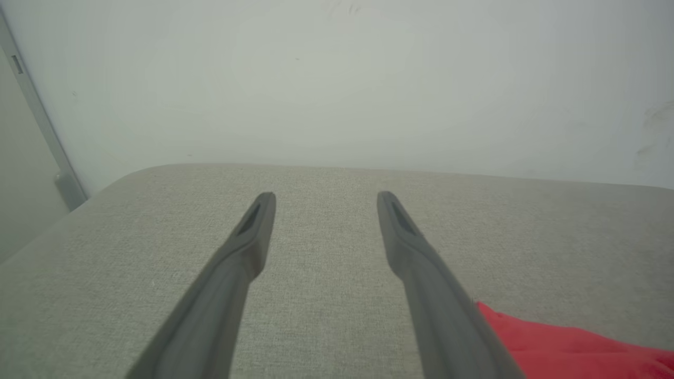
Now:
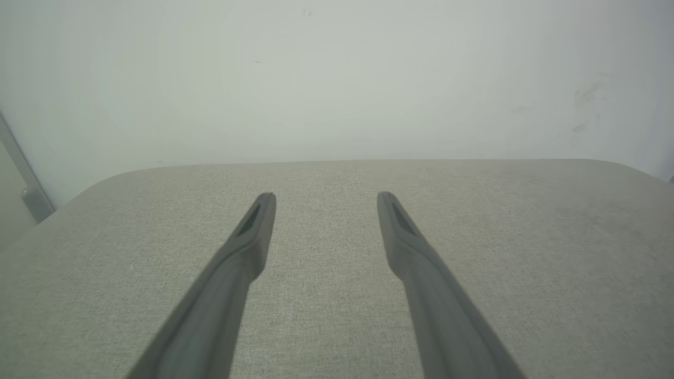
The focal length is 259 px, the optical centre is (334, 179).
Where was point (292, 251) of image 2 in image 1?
[330, 278]
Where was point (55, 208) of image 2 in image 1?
[86, 196]
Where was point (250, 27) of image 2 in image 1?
[292, 21]
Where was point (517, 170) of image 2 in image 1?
[583, 195]
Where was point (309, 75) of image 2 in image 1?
[350, 74]
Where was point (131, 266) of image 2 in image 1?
[152, 279]
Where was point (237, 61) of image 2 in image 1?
[275, 56]
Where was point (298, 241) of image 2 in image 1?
[337, 266]
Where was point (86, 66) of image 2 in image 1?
[123, 54]
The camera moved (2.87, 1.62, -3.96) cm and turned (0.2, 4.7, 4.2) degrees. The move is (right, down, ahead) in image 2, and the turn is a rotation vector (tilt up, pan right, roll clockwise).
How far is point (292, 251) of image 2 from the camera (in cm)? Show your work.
Same point in image 1: (330, 278)
Lens distortion: small
Without the rotation = (330, 278) rotated by (-0.2, -4.7, -4.2) degrees = (316, 280)
Shift in y = 280 − 251 = 29 px
Pixels from centre = 280 − 179 = 101 px
Depth = (focal length × move down − pixels from centre × move ahead) ÷ shift = (259 × 1.62 − 101 × (-3.96)) ÷ 29 = (419.58 − (-399.96)) ÷ 29 = 819.54 ÷ 29 = 28.3 cm
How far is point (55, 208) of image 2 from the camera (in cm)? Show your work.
Same point in image 1: (86, 196)
Lens distortion: too large to triangulate
Depth ≈ 69.0 cm
